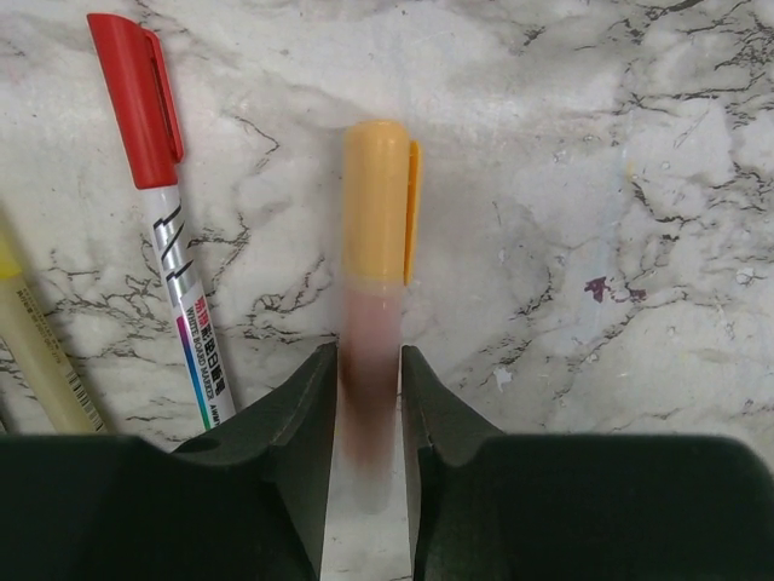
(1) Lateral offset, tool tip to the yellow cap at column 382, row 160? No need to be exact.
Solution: Right by 5 mm.
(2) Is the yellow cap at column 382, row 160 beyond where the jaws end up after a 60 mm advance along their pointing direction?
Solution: Nope.
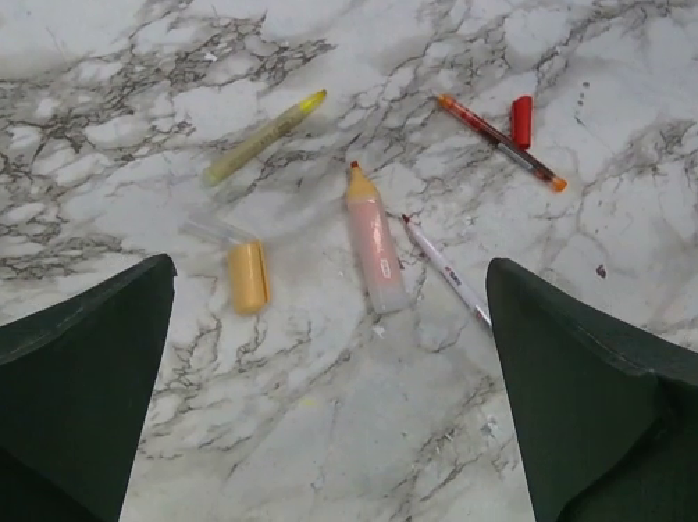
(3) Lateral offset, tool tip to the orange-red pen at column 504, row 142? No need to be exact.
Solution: Right by 118 mm.
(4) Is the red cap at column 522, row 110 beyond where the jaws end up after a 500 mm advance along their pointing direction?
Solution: Nope.
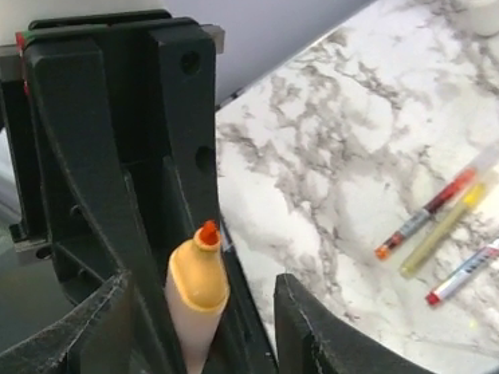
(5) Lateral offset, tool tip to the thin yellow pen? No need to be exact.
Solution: Right by 218 mm.
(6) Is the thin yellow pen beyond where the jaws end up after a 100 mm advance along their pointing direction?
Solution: Yep.
